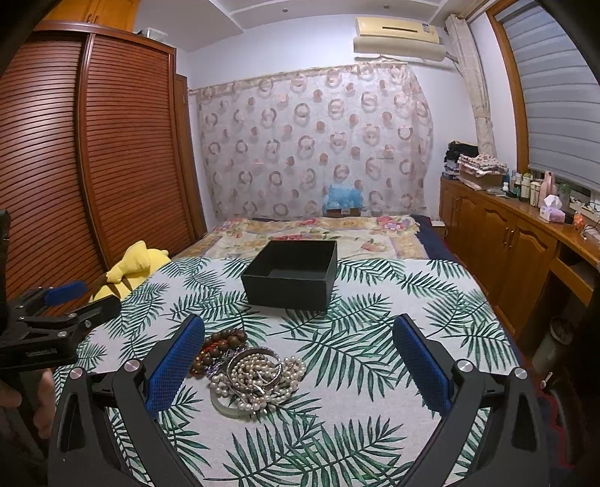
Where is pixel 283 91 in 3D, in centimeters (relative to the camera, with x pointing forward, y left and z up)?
(178.2, 14.4, 151.7)

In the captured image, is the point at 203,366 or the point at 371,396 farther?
the point at 203,366

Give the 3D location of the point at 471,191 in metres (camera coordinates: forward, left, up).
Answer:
(1.325, -1.290, 0.455)

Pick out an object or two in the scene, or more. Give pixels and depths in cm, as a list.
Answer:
- leaf-print cloth [375,337]: 26.9 cm

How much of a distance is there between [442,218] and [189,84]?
119.00 inches

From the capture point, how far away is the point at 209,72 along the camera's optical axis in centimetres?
176.5

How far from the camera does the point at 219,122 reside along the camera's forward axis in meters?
1.982

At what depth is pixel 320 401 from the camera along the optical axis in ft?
0.659

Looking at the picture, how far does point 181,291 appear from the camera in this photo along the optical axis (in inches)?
16.18

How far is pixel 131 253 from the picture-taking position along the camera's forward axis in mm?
678

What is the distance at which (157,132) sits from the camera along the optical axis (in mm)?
1035

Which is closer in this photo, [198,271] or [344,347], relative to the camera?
[344,347]

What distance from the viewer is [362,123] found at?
1.810 m

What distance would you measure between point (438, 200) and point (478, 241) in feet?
2.641

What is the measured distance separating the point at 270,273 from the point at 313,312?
134mm

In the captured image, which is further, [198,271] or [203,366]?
[198,271]

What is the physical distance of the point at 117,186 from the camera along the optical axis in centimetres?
81.9

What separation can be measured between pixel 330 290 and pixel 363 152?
194.1cm
